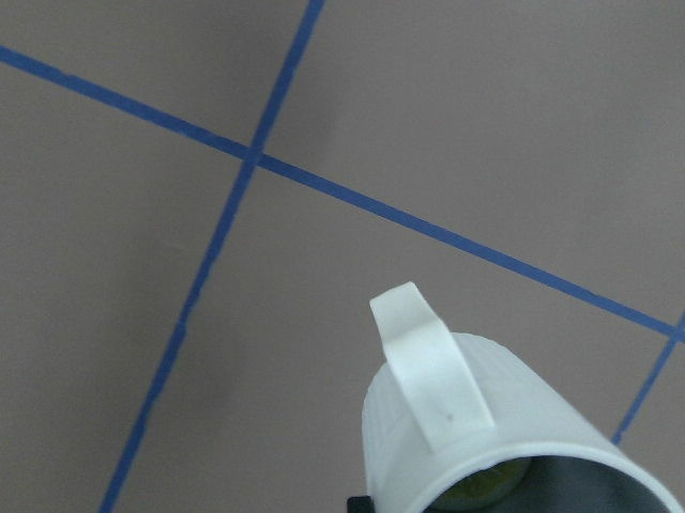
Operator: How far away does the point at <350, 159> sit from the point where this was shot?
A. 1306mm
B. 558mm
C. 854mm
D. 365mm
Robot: D.
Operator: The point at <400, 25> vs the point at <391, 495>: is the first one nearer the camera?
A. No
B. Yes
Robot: A.
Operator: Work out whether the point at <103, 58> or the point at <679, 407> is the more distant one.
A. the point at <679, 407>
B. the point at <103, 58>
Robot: A.
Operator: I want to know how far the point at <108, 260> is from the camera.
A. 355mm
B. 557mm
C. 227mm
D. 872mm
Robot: A.
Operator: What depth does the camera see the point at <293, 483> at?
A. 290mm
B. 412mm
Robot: B.
